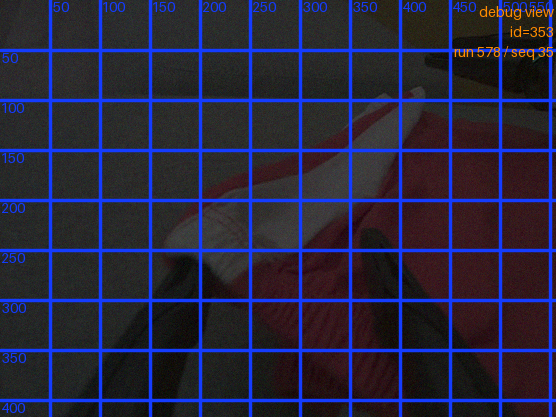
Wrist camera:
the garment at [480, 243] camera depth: 15.6 centimetres.
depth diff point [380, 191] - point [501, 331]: 4.4 centimetres.
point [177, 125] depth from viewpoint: 24.3 centimetres.
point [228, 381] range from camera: 12.0 centimetres.
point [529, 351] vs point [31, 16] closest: Point [529, 351].
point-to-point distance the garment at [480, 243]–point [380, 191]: 5.0 centimetres.
